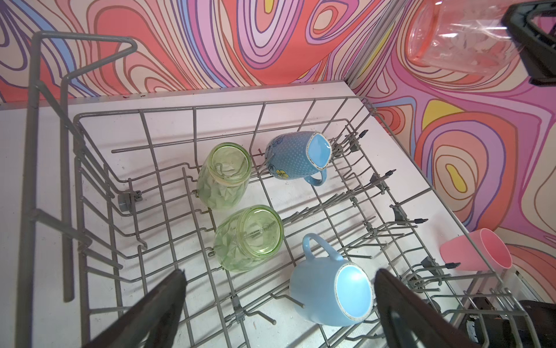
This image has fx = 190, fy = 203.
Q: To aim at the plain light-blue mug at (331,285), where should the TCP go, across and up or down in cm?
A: Just 6.4 centimeters to the right and 13.3 centimeters down.
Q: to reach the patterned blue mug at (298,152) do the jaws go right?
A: Yes
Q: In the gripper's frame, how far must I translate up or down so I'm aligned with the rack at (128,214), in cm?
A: The gripper's vertical error to the rack at (128,214), expressed in its own frame, is 11.0 centimeters down.
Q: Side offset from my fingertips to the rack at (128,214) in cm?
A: Estimate: 24.0 centimeters to the left.
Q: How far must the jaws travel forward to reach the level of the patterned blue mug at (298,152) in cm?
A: 21.2 centimeters or so.
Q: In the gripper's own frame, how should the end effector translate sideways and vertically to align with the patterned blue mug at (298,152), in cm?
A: Aligning the claw with the patterned blue mug at (298,152) in gripper coordinates takes 3.1 centimeters to the right and 2.1 centimeters down.
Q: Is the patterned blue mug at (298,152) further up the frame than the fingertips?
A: Yes.
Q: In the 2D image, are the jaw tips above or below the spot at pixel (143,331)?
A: In the 2D image, the jaw tips are above the spot at pixel (143,331).
